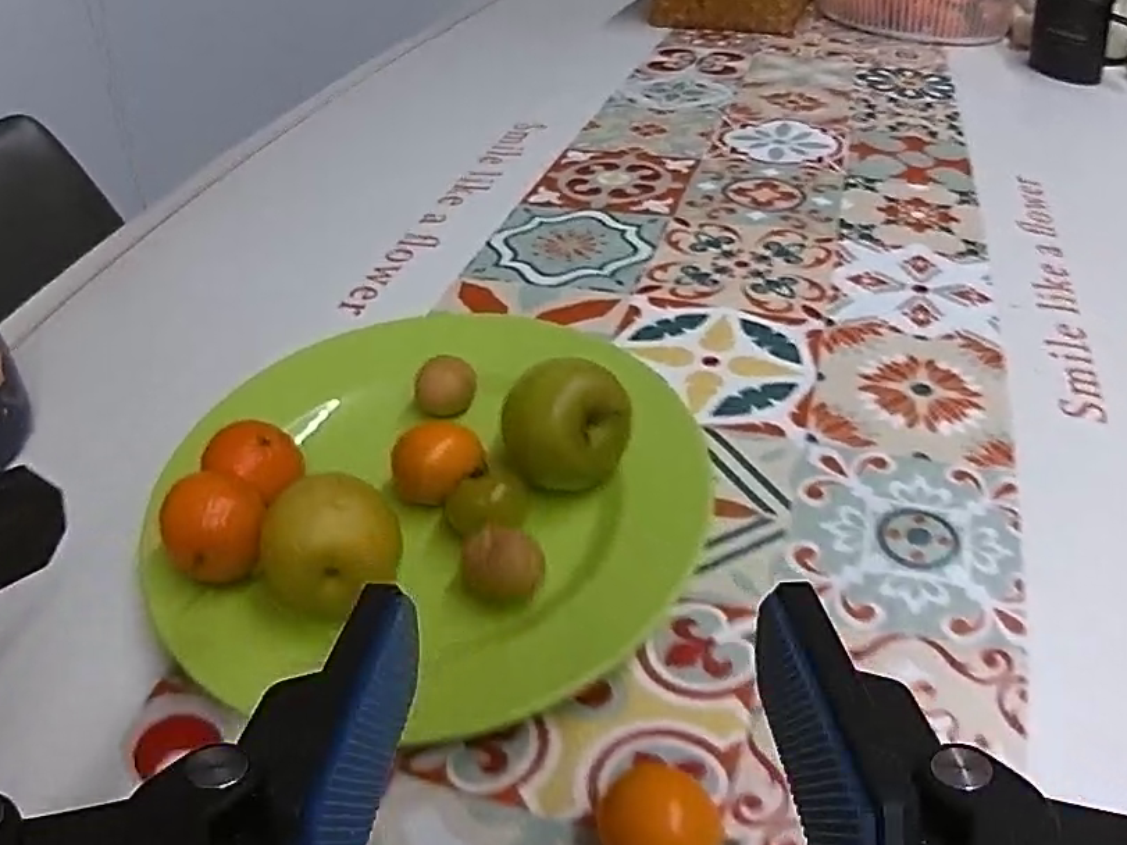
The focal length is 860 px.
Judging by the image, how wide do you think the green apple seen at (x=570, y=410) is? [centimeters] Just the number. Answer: 4.7
